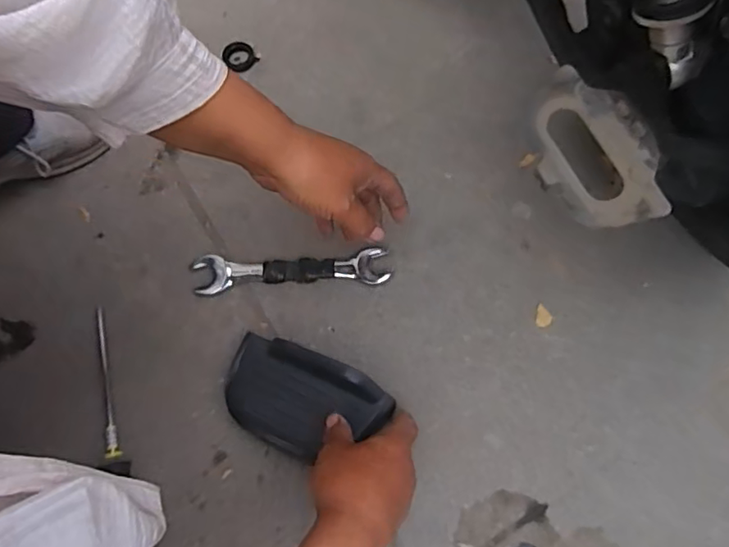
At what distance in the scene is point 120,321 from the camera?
22.63 inches

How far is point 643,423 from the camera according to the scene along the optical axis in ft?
1.660

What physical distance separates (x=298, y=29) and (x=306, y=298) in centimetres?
35.1

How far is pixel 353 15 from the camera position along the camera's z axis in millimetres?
698

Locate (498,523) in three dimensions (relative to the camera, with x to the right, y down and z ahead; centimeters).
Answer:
(11.7, 21.7, 48.6)

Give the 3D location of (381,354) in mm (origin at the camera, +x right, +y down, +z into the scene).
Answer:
(17, 79, 546)

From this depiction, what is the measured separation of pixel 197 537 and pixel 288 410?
0.137m

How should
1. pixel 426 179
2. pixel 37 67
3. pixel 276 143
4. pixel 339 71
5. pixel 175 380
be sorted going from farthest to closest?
1. pixel 339 71
2. pixel 426 179
3. pixel 175 380
4. pixel 276 143
5. pixel 37 67

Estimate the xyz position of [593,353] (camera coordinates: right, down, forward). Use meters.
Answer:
(0.219, 0.077, 0.530)

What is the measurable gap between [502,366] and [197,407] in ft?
0.955

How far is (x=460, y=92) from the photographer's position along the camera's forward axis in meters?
0.647

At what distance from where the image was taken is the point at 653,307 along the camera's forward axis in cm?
54.4

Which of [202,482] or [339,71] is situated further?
[339,71]

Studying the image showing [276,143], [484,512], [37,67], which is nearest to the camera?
[37,67]

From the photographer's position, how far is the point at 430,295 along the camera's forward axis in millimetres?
565

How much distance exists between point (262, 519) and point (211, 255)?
0.865ft

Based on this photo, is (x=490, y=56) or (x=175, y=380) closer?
(x=175, y=380)

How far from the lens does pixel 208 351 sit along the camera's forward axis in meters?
0.556

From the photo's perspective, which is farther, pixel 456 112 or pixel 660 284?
pixel 456 112

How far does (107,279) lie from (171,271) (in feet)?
0.227

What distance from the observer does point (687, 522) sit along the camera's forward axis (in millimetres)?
477

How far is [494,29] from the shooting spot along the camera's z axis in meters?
0.664

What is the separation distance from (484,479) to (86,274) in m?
0.452
